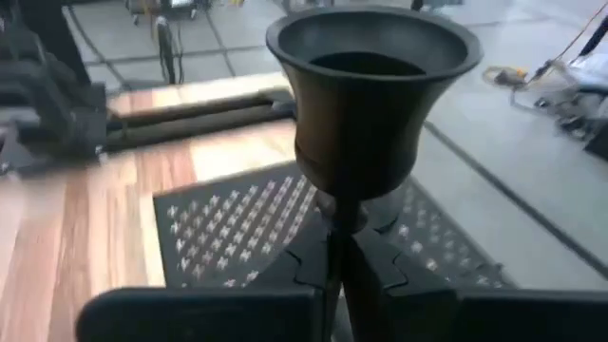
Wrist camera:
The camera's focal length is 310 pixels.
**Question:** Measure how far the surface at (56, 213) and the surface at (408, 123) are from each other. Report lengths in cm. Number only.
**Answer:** 47

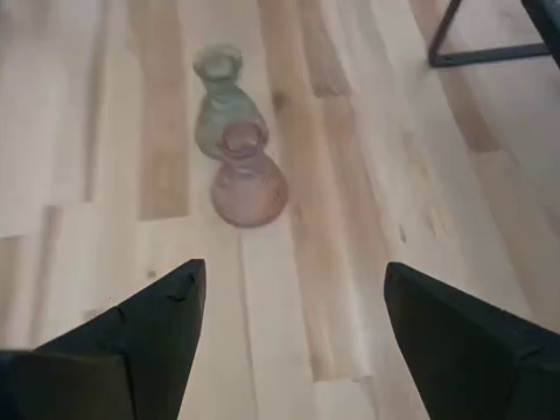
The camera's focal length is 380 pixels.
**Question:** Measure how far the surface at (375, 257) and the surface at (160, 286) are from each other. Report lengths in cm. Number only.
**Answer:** 26

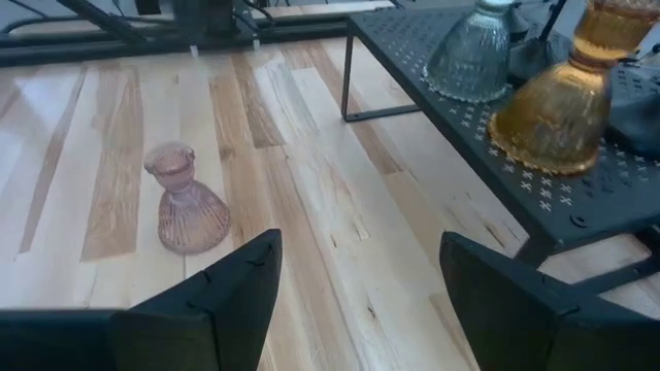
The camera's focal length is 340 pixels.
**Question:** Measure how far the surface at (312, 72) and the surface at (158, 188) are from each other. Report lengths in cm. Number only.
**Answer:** 31

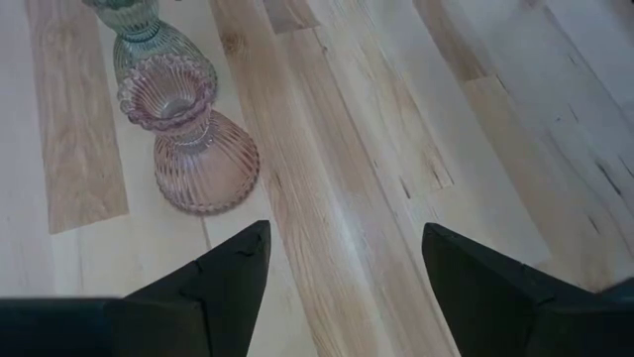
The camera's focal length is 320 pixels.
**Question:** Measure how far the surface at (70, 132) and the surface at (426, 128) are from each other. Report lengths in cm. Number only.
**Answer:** 26

